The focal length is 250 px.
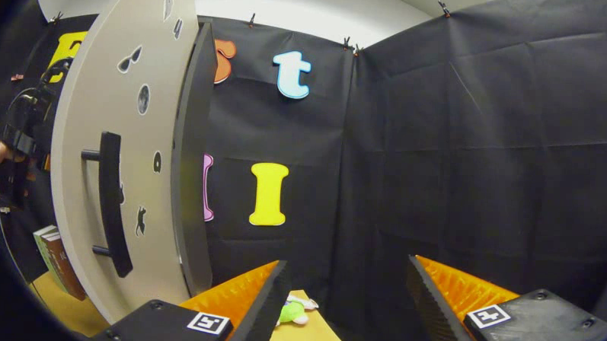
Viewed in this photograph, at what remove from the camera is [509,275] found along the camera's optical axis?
45.9cm

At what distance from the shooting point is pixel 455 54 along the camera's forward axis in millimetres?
650

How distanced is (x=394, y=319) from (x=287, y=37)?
158.9 centimetres

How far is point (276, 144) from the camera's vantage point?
3.513 feet

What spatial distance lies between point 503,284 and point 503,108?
0.610 m

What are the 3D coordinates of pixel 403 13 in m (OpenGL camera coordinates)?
(0.745, 1.415, -1.440)

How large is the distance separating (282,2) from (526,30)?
1.206 meters

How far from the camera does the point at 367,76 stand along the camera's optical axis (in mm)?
1113

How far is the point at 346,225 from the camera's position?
1171 millimetres

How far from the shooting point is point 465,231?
0.622 meters

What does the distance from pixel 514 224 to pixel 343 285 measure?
0.930 meters

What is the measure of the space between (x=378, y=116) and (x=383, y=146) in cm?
16.4

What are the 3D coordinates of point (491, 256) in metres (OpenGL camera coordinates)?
(0.537, -0.310, -0.526)

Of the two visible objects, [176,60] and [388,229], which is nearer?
[176,60]

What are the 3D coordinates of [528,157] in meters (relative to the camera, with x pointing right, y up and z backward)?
(0.600, 0.025, -0.450)

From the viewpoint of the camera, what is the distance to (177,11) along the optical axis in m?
0.265

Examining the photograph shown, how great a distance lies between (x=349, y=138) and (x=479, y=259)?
2.850 feet

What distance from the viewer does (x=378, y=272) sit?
0.951 meters

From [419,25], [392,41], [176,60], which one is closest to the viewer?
[176,60]

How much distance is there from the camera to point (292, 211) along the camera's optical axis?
3.672 ft

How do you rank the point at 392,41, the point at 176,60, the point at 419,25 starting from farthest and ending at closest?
the point at 392,41, the point at 419,25, the point at 176,60

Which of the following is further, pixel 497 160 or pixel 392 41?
pixel 392 41

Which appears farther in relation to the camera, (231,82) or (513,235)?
(231,82)
